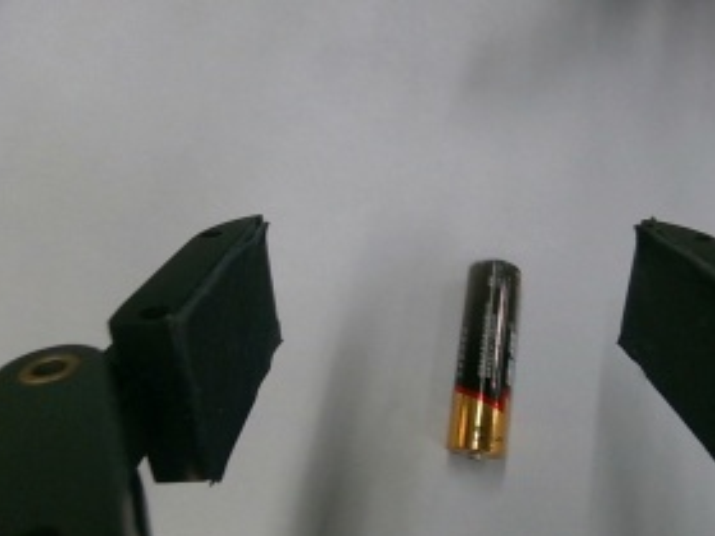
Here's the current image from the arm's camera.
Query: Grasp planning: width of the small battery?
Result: 0.5 inches
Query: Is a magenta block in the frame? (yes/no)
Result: no
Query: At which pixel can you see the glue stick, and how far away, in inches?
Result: not in this picture
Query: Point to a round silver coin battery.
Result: no round silver coin battery in view
